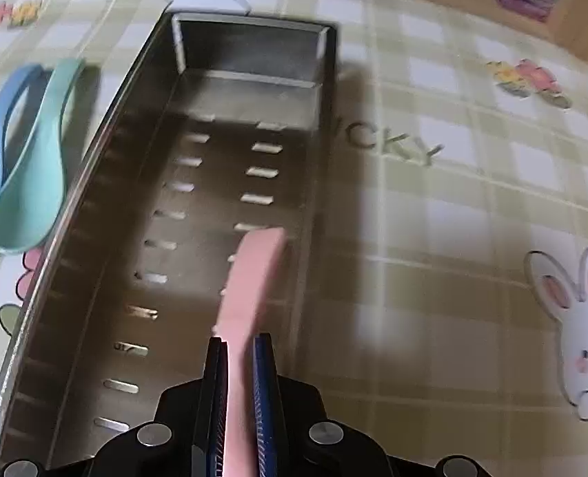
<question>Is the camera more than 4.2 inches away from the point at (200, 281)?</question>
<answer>Yes</answer>
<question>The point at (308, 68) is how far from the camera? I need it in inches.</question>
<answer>9.0 inches</answer>
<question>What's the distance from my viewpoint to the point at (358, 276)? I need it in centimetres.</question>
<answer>18.2 centimetres</answer>
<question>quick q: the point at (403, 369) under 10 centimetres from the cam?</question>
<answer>No</answer>
